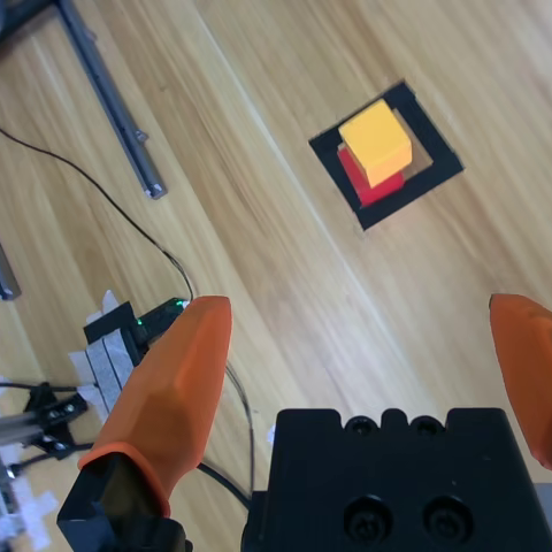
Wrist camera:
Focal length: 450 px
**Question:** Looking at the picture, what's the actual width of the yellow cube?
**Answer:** About 1.6 inches.

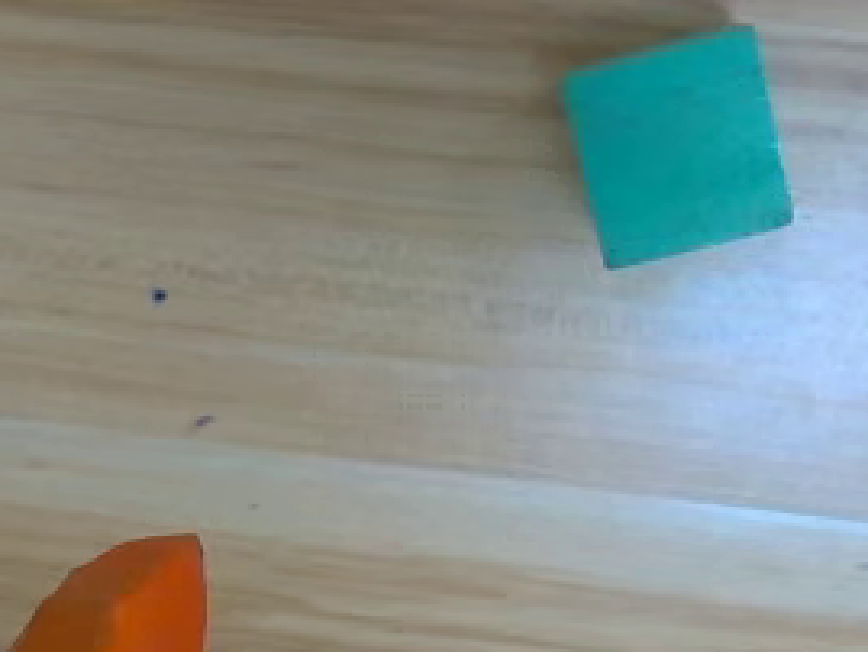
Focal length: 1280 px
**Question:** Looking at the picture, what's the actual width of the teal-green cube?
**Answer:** About 1.5 inches.

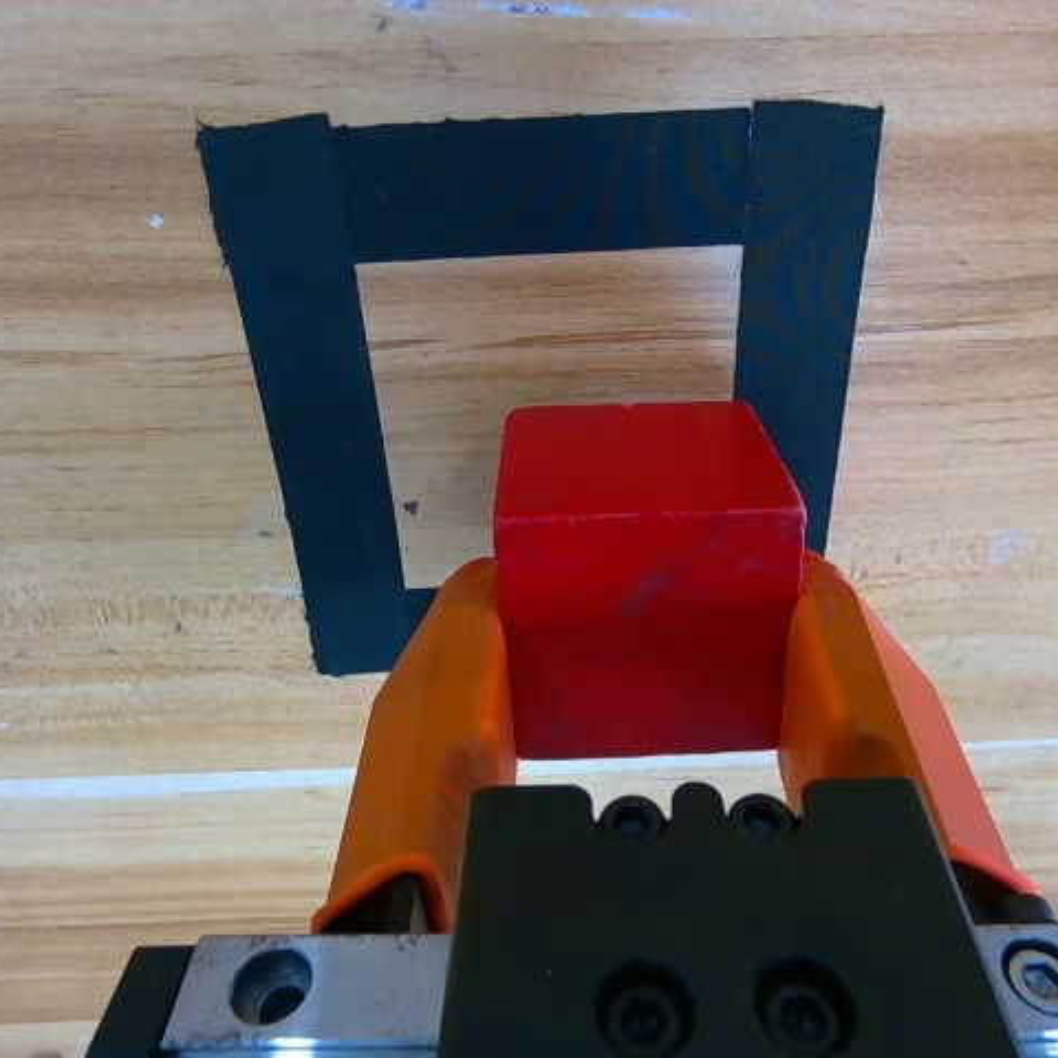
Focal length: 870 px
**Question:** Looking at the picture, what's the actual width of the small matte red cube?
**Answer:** About 1.5 inches.

